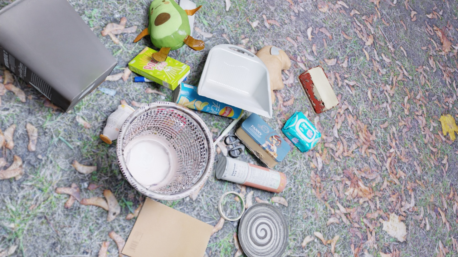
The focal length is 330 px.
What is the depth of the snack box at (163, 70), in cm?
93.2
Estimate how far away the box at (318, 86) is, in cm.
122.2
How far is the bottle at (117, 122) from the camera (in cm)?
85.6
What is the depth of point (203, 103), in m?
0.961
